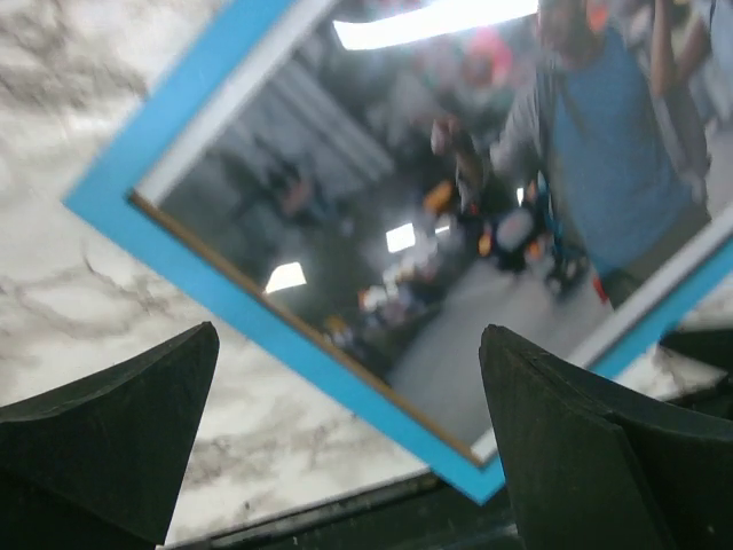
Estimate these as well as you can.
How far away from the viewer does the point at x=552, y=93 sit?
Approximately 251 millimetres
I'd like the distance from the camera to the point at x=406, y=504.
Approximately 354 millimetres
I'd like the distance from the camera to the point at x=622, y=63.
Approximately 253 millimetres
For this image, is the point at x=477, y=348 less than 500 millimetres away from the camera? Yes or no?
Yes
